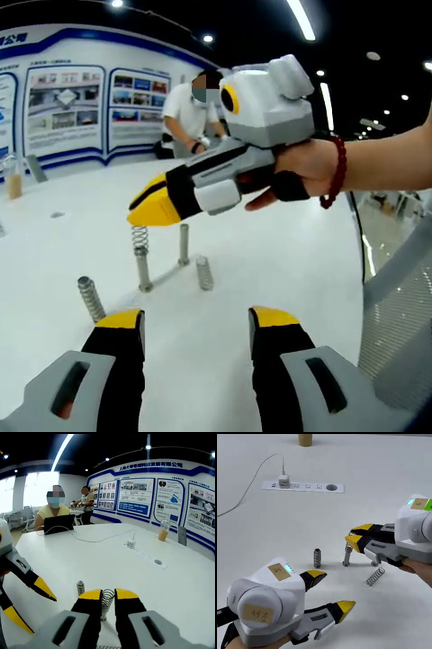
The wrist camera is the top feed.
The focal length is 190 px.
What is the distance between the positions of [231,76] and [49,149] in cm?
214.6

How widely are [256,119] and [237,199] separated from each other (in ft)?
0.20

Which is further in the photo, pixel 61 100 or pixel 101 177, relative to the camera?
pixel 61 100

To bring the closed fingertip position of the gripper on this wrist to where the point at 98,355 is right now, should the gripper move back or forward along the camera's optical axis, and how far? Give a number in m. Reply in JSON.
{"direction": "back", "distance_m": 0.065}

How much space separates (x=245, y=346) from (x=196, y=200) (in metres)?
0.14

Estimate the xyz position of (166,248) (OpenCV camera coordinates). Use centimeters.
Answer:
(-7.6, 5.1, 28.7)

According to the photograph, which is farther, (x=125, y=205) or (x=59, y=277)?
(x=125, y=205)

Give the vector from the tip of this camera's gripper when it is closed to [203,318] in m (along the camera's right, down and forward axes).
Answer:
(-0.001, 0.044, 0.063)

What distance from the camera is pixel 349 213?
22.22 inches

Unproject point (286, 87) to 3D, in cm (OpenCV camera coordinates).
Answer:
(5.5, -9.3, 11.0)

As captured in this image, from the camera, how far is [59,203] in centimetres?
41.6

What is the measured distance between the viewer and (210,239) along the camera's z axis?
0.33 metres

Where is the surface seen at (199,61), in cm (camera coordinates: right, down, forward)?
(-18.7, -266.2, 249.2)

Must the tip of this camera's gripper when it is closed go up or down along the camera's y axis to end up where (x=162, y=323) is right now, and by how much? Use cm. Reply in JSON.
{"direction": "down", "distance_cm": 4.6}

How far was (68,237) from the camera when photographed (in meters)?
0.27

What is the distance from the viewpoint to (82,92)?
135.6 cm

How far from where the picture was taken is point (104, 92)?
1.57 metres

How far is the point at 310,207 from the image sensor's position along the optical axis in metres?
0.56

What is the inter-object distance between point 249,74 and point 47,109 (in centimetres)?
217.8

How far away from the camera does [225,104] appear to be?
147 millimetres

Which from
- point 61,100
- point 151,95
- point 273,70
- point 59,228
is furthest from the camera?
point 151,95

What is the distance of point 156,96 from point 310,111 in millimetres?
2703

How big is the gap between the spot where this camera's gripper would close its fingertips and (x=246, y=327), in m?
0.09

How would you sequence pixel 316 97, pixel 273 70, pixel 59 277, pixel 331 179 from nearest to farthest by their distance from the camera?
pixel 273 70, pixel 331 179, pixel 59 277, pixel 316 97

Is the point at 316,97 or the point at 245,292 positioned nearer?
the point at 245,292

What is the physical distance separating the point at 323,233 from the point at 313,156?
0.31 m

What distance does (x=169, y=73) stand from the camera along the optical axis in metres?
2.17
